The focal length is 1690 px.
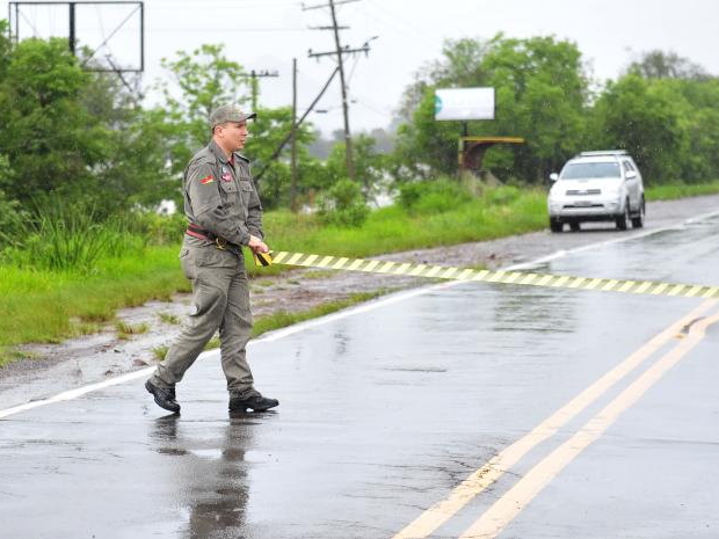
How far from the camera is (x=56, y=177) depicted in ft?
141

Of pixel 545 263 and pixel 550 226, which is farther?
pixel 550 226

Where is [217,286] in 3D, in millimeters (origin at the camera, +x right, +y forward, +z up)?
(-847, 10087, -104)

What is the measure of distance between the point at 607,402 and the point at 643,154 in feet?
228

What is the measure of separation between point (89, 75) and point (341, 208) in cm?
1408

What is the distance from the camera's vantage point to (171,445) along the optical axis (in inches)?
352

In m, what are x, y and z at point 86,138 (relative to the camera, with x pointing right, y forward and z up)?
(-7.10, 43.97, 3.41)

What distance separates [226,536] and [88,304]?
10402 millimetres

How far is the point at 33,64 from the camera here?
4287 centimetres

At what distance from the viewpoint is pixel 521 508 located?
7256 mm

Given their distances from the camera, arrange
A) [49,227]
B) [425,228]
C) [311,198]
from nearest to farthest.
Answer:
[49,227] → [425,228] → [311,198]

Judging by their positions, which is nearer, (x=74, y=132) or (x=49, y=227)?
(x=49, y=227)

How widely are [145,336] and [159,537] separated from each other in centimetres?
835

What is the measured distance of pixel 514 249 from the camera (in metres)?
28.1

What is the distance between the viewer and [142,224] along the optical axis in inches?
1216

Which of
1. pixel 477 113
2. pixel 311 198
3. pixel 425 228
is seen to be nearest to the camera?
pixel 425 228

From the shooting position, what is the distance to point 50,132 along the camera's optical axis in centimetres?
4287

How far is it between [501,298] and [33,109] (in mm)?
26608

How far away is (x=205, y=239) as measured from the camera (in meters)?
10.2

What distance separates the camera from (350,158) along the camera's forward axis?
70375 millimetres

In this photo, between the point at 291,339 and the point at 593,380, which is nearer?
the point at 593,380

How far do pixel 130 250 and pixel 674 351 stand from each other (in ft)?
35.1

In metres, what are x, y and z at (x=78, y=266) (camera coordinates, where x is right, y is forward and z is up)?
(-3.40, 20.44, 0.04)
